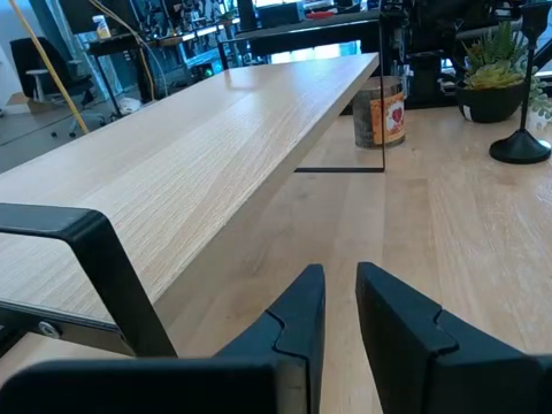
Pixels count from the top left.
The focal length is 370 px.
Only counting the approach direction, the black holder near (x=516, y=150) is forward of the fingertip plane by 14.2 inches.
With respect to the fingers, the black holder near (x=516, y=150) is located on the right.
